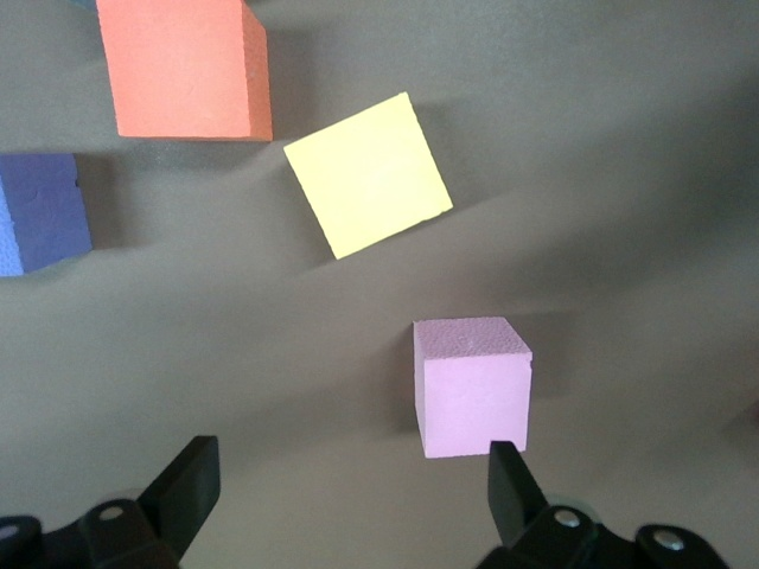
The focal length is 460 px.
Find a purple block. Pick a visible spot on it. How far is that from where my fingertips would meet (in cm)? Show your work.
Where the fingertips would meet: at (354, 463), depth ≈ 16.4 cm
Purple block: at (472, 364), depth ≈ 25.2 cm
Forward = object depth - fingertip depth = 25.2 - 16.4 = 8.8 cm
Right of the fingertips ≈ 5.9 cm
Down from the fingertips ≈ -2.1 cm
Distance = √(forward² + right² + down²) = √(8.8² + 5.9² + (-2.1)²) = 10.8 cm
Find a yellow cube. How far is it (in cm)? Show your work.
Position in the image: (368, 172)
Opposite edges: (310, 203), (428, 150)
Size in the image = √((428 - 310)² + (203 - 150)²) = 129 px
True size ≈ 6.2 cm
Distance from the camera = focal length × true size / size in the image = 460 × 6.2 / 129 = 22.1 cm
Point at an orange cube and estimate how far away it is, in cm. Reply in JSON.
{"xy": [187, 59], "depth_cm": 20.4}
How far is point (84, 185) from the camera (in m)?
0.273
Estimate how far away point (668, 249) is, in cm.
29.6
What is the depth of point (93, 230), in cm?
28.1
